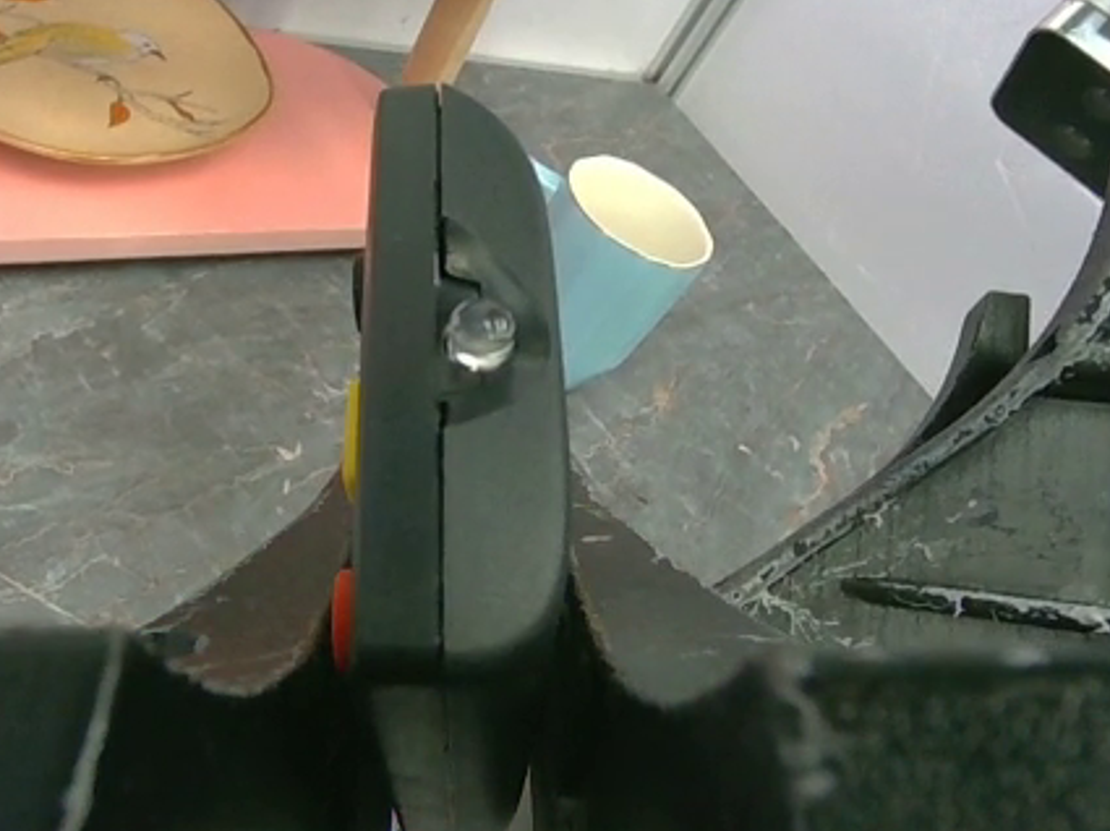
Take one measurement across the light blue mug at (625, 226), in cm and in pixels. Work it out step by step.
Real span ≈ 9.5 cm
Endpoints: (614, 157), (643, 338)
Apparent span = √((643 − 614)² + (338 − 157)²) = 183 px
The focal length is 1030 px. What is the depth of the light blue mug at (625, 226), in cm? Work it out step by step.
Depth = focal length × real span / apparent span = 1030 × 9.5 / 183 = 53.5 cm
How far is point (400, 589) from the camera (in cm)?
7.3
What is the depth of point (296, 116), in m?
0.586
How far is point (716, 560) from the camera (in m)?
0.526
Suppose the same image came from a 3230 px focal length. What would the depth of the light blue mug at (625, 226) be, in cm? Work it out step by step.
Depth = focal length × real span / apparent span = 3230 × 9.5 / 183 = 167.7 cm
